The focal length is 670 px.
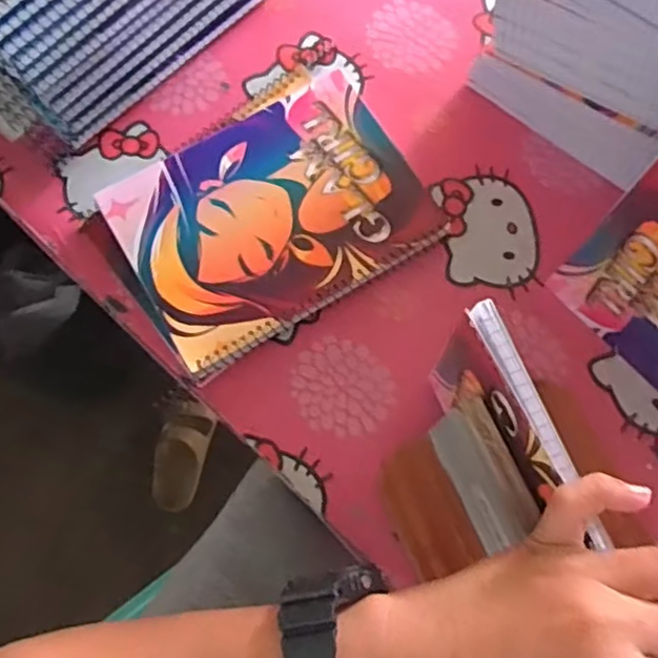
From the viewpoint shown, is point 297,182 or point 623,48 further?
point 297,182

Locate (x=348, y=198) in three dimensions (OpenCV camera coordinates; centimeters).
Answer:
(1.3, -9.0, 46.1)

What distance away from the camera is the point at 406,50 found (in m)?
0.507

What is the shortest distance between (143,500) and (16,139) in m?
0.944

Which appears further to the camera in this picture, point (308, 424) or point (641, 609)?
point (308, 424)

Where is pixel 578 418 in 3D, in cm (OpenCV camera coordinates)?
(15.9, 5.7, 42.6)

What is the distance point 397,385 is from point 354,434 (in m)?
0.043

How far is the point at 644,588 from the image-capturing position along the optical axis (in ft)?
0.801

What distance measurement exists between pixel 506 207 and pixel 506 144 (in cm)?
5.0

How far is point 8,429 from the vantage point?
50.55 inches

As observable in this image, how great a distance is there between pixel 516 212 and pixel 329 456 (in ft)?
0.696

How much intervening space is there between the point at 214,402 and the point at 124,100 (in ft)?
0.761

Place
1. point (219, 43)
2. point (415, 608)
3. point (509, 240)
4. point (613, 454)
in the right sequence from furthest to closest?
1. point (219, 43)
2. point (509, 240)
3. point (613, 454)
4. point (415, 608)

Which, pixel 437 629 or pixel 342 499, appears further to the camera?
pixel 342 499

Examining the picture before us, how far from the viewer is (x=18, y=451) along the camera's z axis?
4.231ft

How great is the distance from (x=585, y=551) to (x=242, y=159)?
1.102 ft

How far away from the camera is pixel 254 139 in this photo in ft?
1.554

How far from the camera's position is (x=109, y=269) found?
46.6 cm

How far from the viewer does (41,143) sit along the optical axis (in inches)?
18.13

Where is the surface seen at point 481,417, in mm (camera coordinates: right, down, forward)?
(72, 42, 316)

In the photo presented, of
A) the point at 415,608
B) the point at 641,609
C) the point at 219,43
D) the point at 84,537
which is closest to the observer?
the point at 641,609

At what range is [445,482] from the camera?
41.3cm

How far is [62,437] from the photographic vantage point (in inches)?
49.78
